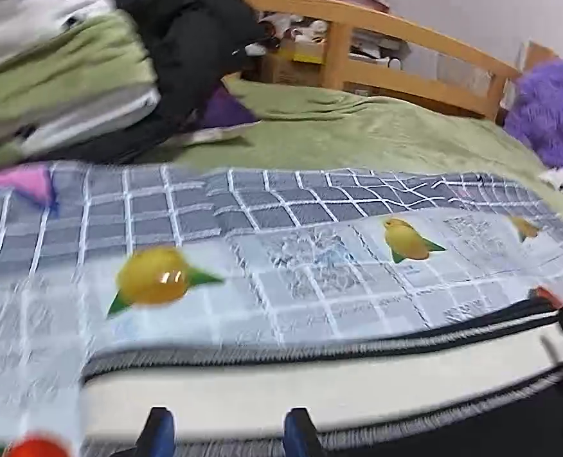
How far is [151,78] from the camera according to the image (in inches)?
17.50

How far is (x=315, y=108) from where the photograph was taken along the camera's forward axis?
773mm

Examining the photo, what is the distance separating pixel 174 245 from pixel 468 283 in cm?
27.7

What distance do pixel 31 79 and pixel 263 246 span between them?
0.976ft

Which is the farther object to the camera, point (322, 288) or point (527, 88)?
point (527, 88)

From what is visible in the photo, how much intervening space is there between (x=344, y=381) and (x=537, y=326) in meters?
0.15

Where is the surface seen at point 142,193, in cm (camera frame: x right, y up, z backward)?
(-14.0, 3.9, -38.7)

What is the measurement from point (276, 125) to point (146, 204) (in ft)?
1.16

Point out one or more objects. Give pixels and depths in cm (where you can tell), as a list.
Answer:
- cream waistband (299, 386): 16.6 cm
- purple plush toy (556, 109)
- fruit-print sheet (299, 271): 31.1 cm

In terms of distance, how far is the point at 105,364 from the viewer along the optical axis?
162 mm

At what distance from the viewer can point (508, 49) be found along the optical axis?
1.32m

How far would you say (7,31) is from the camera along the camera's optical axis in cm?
30.2

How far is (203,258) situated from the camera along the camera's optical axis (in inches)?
11.79

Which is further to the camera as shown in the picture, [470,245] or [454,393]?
[470,245]

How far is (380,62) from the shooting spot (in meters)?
1.96

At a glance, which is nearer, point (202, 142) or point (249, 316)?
point (249, 316)

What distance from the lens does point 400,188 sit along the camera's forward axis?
518 millimetres

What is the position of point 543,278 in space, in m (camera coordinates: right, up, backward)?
(0.323, -0.040, -0.407)
